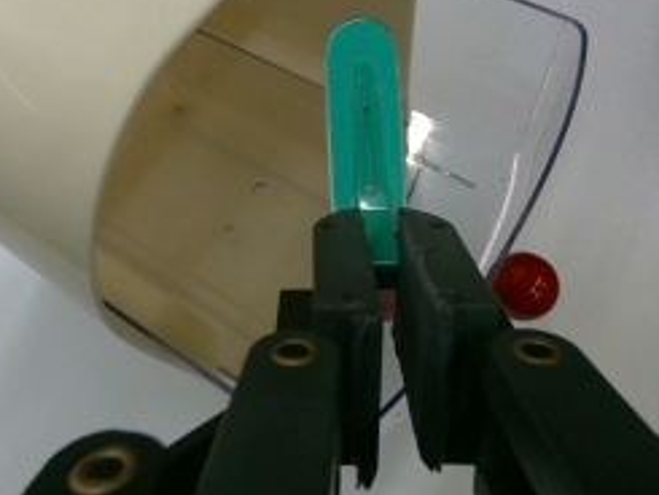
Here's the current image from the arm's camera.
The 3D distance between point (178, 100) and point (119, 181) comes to 2 inches.
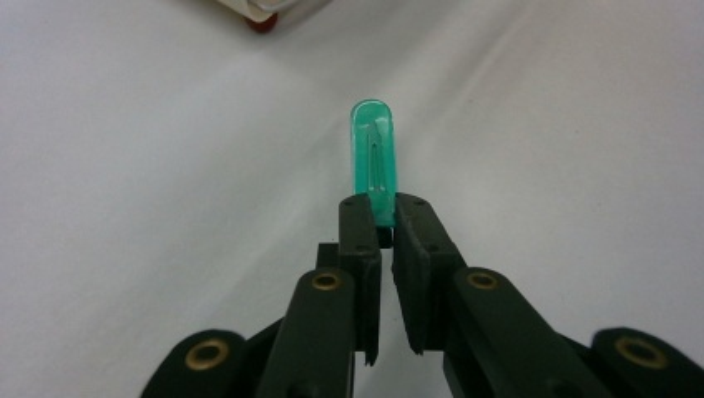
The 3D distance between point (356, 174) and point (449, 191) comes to 2 inches.
